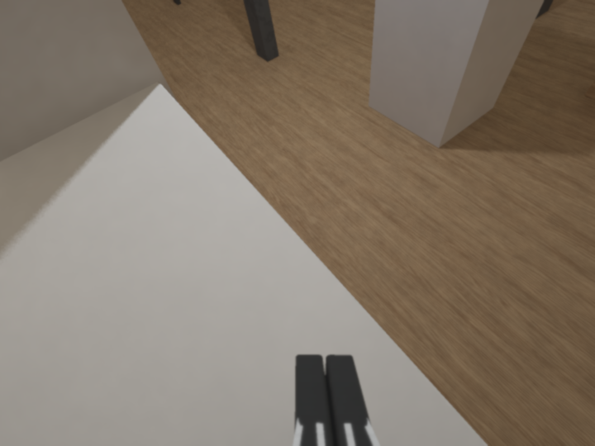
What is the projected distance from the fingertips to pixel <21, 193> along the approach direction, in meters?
About 0.262 meters
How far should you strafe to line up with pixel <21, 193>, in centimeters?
34.0 centimeters left
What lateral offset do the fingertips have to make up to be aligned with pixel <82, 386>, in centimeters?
17.1 centimeters left
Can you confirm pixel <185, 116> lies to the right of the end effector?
No
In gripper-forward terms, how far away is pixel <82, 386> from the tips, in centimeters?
About 9.5 centimeters
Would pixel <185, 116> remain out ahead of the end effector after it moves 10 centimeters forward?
Yes
